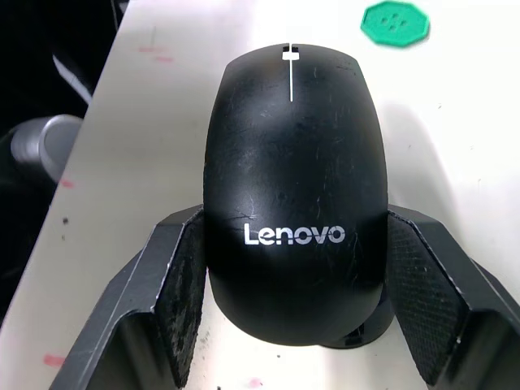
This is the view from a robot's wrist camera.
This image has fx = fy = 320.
Question: To centre the green disc in the photo, should the green disc be slid left or right, as seen from the camera?
Answer: left

Question: With the gripper at the image centre, which of its sides is more likely to bump the green disc, right or left?
Answer: right

